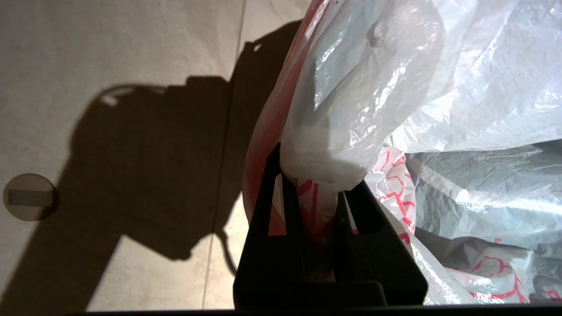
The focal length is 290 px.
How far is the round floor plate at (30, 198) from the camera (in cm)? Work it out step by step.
Physical span ≈ 6.0 cm
Endpoints: (30, 173), (30, 221)
Apparent span = 221 - 173 = 48 px
Distance = focal length × physical span / apparent span = 290 × 6.0 / 48 = 36.2 cm
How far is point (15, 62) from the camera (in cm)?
33.0
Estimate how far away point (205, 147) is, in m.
0.365
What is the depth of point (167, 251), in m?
0.374
